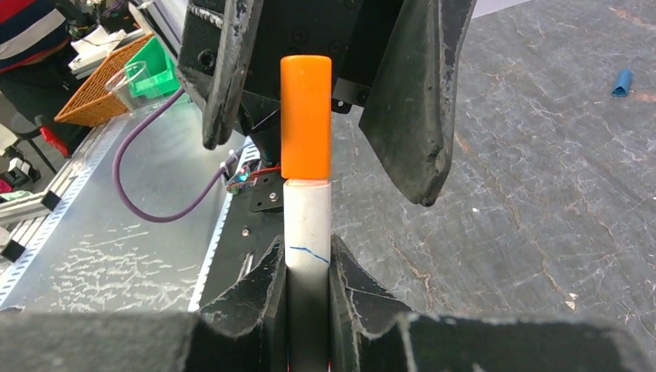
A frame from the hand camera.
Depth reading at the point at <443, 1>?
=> About 11.7 centimetres.
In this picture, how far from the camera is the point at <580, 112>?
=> About 39.9 centimetres.
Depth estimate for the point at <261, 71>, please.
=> About 15.5 centimetres.
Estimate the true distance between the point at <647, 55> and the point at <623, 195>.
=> About 19.8 centimetres.
